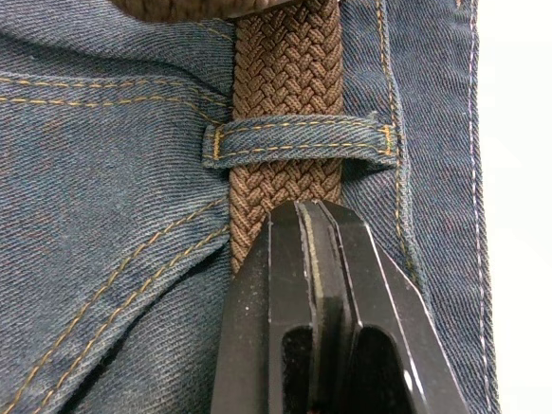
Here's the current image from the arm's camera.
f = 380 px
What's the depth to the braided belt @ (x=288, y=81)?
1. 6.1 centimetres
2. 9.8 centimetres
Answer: 2
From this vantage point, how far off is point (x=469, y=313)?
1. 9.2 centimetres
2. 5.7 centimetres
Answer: 1
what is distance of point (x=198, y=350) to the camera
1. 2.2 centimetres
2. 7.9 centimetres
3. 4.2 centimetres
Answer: 2
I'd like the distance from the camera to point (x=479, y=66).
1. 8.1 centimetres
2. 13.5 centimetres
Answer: 2
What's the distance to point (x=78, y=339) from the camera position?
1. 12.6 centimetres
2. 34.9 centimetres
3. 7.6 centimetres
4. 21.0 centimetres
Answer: 3
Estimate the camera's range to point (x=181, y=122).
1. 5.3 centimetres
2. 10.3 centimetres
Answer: 2
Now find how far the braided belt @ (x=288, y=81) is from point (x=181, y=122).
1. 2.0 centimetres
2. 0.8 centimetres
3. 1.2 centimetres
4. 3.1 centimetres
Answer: 4
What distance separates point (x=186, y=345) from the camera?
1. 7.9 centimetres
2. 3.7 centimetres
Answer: 1
